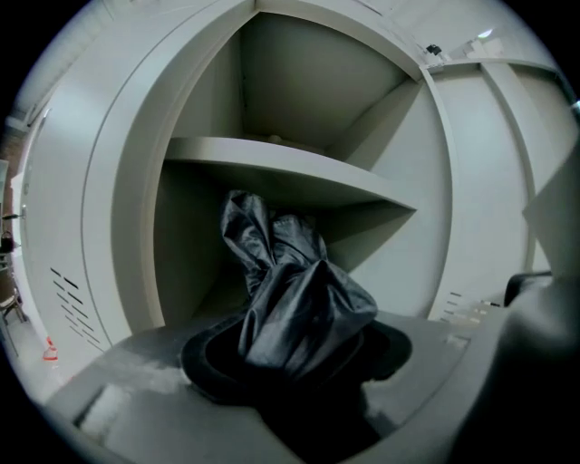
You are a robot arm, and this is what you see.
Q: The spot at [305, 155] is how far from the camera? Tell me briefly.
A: Somewhere near 110 mm.
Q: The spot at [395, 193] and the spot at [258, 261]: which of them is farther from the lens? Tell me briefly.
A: The spot at [395, 193] is further away.
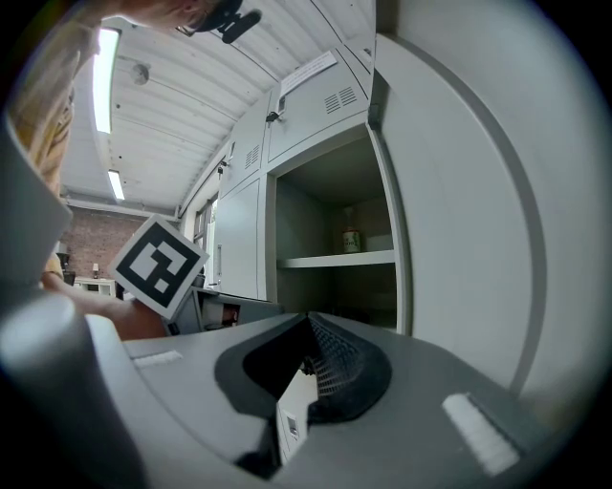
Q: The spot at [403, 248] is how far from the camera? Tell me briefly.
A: Somewhere near 147 mm.
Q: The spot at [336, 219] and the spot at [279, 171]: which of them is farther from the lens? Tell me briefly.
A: The spot at [336, 219] is further away.
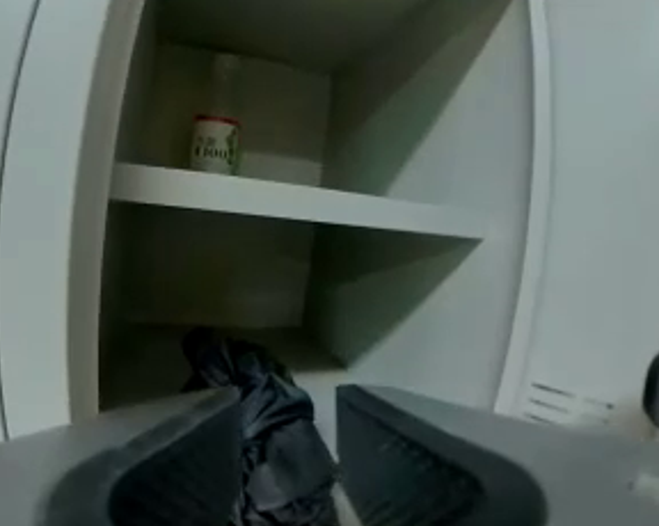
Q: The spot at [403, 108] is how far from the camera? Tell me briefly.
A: Somewhere near 362 mm.
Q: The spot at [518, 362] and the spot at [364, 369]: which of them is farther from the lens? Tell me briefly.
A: The spot at [364, 369] is further away.
